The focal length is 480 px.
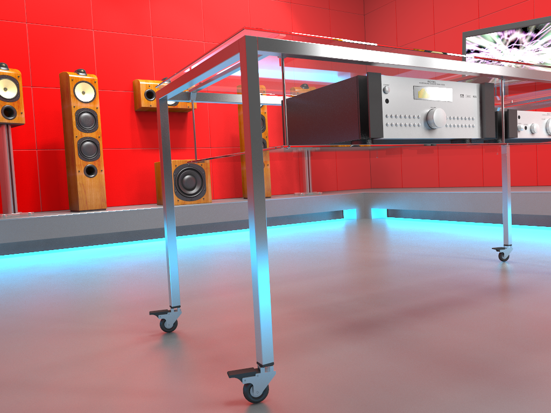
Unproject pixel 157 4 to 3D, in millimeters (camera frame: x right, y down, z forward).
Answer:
(-1058, -1818, 4293)

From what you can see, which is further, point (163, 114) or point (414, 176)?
point (414, 176)

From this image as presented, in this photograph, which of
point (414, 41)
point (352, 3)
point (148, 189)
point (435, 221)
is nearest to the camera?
point (435, 221)

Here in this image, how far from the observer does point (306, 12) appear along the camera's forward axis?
510 cm

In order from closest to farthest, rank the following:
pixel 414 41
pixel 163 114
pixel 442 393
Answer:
1. pixel 442 393
2. pixel 163 114
3. pixel 414 41

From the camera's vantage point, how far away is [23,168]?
12.4ft

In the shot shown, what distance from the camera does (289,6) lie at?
4990 millimetres

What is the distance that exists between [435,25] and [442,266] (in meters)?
3.38

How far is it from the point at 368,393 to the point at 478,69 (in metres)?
0.81

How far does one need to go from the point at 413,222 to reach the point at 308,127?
2.91 metres

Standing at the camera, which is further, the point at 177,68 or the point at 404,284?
the point at 177,68

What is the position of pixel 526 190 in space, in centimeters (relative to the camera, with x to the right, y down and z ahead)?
(176, -12, 335)

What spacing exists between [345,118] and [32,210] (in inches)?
136

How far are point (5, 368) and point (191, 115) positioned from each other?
3.57 meters

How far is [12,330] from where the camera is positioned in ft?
4.75

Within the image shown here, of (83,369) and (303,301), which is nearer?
(83,369)

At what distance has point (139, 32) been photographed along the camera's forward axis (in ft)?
13.8

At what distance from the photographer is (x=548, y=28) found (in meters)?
1.79

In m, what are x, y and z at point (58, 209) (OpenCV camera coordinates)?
(-1.78, 0.03, 3.92)

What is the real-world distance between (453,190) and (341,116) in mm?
3151

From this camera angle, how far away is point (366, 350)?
44.5 inches

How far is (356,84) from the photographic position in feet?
3.50

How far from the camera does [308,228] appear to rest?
3.93 metres
